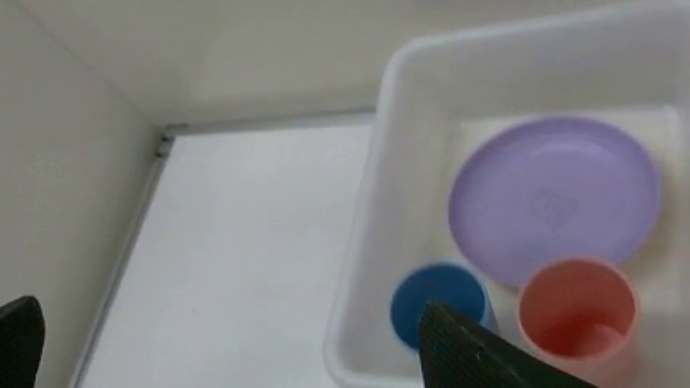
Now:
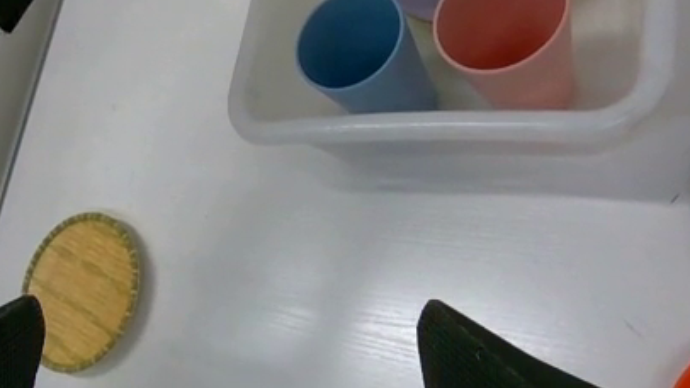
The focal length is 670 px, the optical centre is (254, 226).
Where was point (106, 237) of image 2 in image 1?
out of view
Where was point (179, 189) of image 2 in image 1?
out of view
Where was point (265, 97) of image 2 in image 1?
[358, 347]
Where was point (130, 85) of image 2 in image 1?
[213, 295]
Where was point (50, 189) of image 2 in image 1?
[129, 384]
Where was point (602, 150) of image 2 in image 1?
out of view
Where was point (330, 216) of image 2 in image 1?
out of view
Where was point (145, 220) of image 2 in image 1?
out of view
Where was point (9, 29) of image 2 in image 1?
moved
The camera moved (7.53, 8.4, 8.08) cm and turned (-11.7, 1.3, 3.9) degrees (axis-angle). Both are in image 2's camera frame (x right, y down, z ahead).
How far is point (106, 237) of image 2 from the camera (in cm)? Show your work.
Same point in image 1: out of view, so can't triangulate
Depth ≈ 74.1 cm
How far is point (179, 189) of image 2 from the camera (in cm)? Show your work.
Same point in image 1: out of view, so can't triangulate
Depth ≈ 71.9 cm
